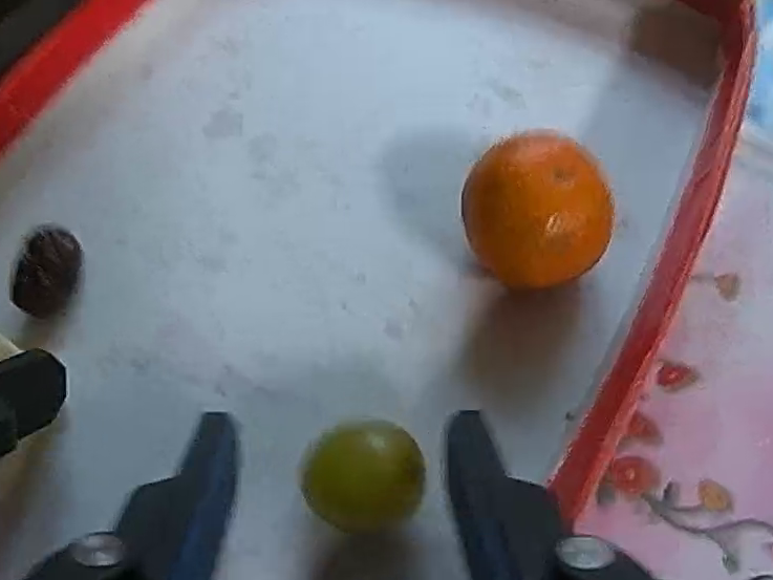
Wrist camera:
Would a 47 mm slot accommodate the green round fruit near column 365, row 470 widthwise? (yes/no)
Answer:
Yes.
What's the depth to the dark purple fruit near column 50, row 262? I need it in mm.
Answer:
Approx. 157 mm.
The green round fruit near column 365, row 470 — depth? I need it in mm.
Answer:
Approx. 108 mm.
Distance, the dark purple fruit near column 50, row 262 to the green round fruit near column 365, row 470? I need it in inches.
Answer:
Approx. 3.9 in.
